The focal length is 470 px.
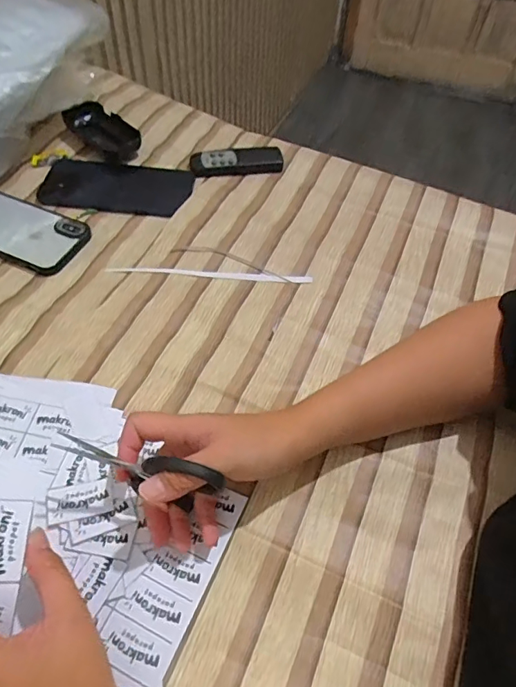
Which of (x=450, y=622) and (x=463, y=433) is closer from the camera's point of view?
(x=450, y=622)

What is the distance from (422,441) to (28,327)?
0.36 metres

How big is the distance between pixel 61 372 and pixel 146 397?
0.258 ft

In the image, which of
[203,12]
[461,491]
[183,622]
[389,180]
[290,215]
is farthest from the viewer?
[203,12]

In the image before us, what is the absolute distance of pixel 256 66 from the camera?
1.68 metres

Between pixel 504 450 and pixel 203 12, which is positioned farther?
pixel 203 12

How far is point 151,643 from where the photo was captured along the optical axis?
30.3cm

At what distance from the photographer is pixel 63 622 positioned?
258 mm

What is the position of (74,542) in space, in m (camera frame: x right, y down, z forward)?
(-0.127, 0.138, 0.329)

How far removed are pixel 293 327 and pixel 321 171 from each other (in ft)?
0.82

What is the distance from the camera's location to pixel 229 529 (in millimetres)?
345

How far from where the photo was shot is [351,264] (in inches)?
19.78

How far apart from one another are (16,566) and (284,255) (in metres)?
0.36

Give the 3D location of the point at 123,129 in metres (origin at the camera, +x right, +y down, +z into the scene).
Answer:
(-0.166, -0.265, 0.586)

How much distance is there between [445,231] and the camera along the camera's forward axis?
21.40 inches

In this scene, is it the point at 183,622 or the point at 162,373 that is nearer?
the point at 183,622

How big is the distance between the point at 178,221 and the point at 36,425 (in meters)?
0.26

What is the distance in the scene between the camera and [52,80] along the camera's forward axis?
581 millimetres

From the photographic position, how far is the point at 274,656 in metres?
0.30

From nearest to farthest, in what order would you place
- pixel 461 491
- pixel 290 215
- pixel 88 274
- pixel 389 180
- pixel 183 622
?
pixel 183 622 < pixel 461 491 < pixel 88 274 < pixel 290 215 < pixel 389 180

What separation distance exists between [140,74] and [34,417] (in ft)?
3.10

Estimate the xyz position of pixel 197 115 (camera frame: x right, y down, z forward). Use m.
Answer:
(-0.083, -0.315, 0.653)

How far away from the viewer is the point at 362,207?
55.7 centimetres
